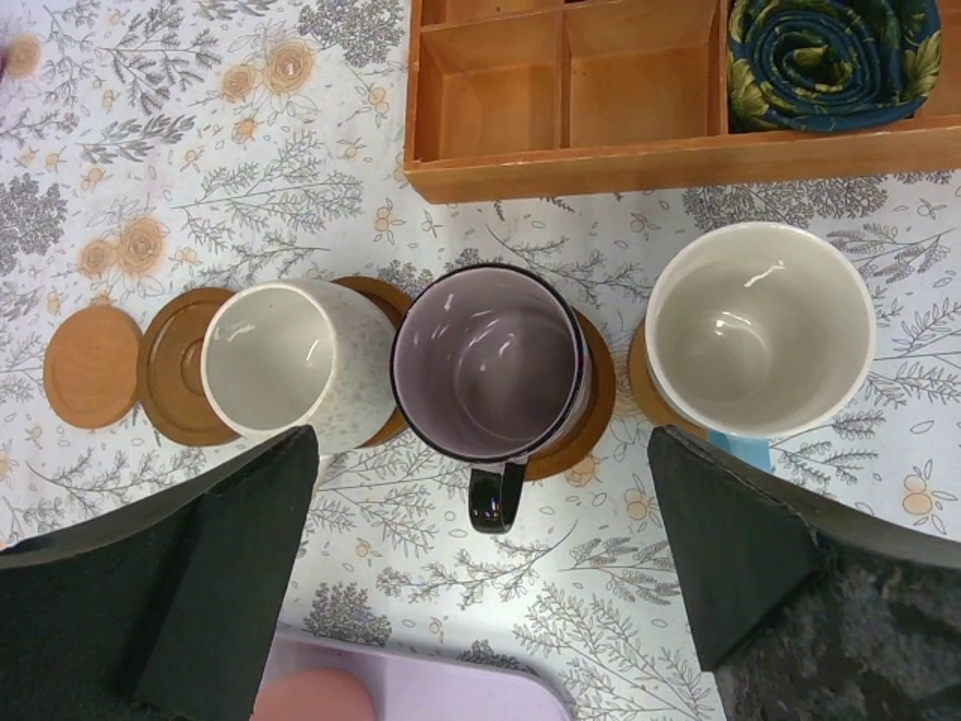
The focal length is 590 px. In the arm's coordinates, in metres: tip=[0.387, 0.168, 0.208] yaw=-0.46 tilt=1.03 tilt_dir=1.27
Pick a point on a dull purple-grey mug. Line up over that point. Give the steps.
Dull purple-grey mug: at (491, 359)
Going straight down, the gripper lands at: (549, 443)
Error right in the picture ~ -0.046 m
Error up in the picture ~ 0.050 m
Picture right, in the arm's axes = (cos(yaw), sin(yaw)) = (cos(-0.46), sin(-0.46)) = (0.896, -0.444)
Picture up, in the arm's axes = (-sin(yaw), cos(yaw)) = (0.444, 0.896)
Move = error right * picture right + error up * picture up = -0.046 * (0.896, -0.444) + 0.050 * (0.444, 0.896) = (-0.019, 0.065) m
Goal = tip + move = (0.387, 0.168) + (-0.019, 0.065) = (0.368, 0.233) m
Distance to move = sqrt((-0.019)**2 + 0.065**2) = 0.068 m
Already lined up (within 0.02 m)? 0.068 >= 0.02, so no
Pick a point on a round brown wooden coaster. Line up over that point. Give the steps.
Round brown wooden coaster: at (92, 352)
Going straight down, the gripper lands at: (549, 443)
Error right in the picture ~ -0.349 m
Error up in the picture ~ 0.068 m
Picture right, in the arm's axes = (cos(yaw), sin(yaw)) = (cos(-0.46), sin(-0.46)) = (0.896, -0.444)
Picture up, in the arm's axes = (-sin(yaw), cos(yaw)) = (0.444, 0.896)
Move = error right * picture right + error up * picture up = -0.349 * (0.896, -0.444) + 0.068 * (0.444, 0.896) = (-0.283, 0.216) m
Goal = tip + move = (0.387, 0.168) + (-0.283, 0.216) = (0.104, 0.384) m
Distance to move = sqrt((-0.283)**2 + 0.216**2) = 0.356 m
Already lined up (within 0.02 m)? 0.356 >= 0.02, so no
